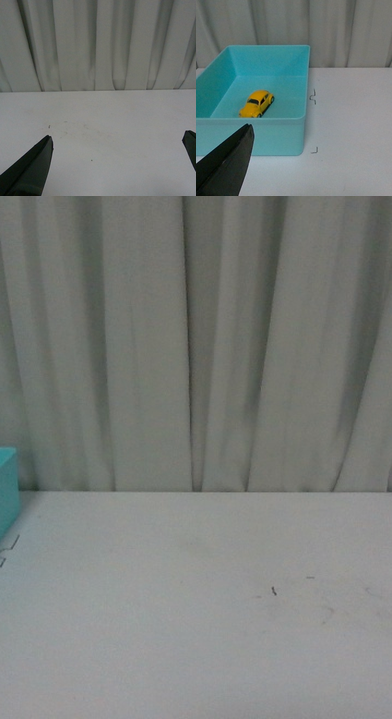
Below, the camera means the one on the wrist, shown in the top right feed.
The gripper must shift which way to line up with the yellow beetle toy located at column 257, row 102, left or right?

Left

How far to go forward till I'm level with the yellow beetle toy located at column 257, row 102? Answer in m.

~0.297 m

